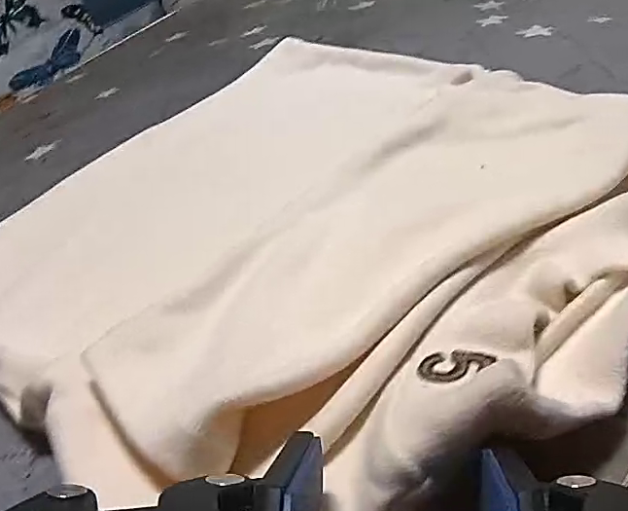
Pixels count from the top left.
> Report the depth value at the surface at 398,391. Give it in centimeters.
15.9
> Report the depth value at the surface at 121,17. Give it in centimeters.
212.7
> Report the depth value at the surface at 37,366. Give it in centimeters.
24.8
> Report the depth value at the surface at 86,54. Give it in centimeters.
195.4
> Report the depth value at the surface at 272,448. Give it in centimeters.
17.6
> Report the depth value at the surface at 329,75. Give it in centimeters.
42.0
